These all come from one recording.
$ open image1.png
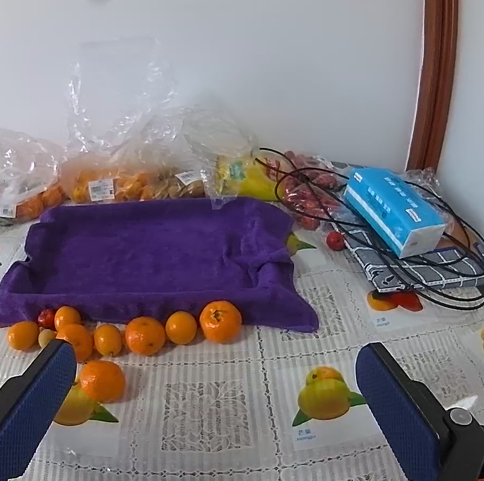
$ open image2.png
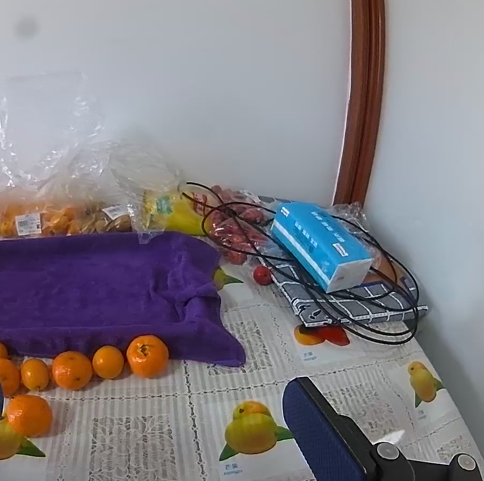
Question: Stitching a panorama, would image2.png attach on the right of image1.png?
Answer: yes

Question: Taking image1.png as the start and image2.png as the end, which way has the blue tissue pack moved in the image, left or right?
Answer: left

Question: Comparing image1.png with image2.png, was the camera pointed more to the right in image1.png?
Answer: no

